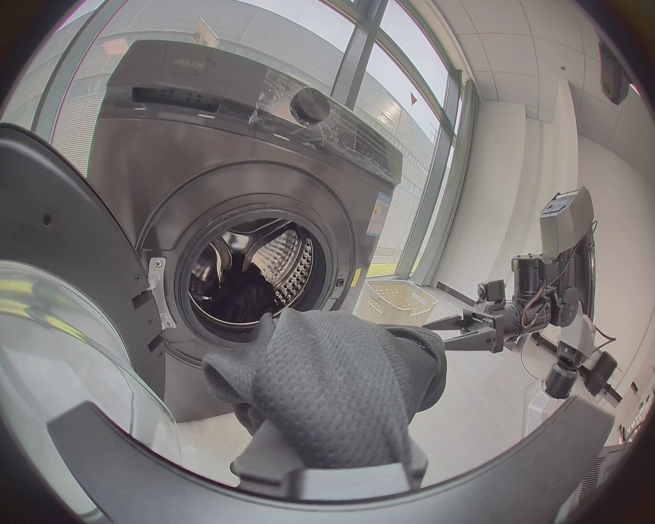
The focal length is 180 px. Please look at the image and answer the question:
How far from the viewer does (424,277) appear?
1990 mm

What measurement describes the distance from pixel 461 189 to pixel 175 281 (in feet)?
8.363

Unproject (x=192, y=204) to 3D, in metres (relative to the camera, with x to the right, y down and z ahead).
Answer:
(-0.184, -0.077, 0.197)

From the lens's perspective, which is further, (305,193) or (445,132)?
(445,132)

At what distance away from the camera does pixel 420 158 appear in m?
1.496

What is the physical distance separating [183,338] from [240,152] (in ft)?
1.084

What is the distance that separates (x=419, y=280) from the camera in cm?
202.4

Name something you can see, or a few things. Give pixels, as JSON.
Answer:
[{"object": "garment", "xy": [327, 390]}, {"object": "open door", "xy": [55, 231]}]

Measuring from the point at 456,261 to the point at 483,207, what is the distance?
0.753m

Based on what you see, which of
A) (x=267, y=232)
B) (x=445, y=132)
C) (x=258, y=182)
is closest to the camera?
(x=258, y=182)

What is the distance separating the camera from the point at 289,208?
28.8cm

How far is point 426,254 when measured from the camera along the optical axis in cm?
194.9

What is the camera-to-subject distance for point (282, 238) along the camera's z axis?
64.2 cm

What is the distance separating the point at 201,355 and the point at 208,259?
0.301 meters

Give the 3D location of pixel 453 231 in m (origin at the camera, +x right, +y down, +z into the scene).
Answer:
(1.586, -0.376, 1.911)

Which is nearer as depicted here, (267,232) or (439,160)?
(267,232)

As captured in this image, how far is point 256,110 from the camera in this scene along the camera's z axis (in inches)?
7.02

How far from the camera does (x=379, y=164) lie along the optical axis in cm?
34.8
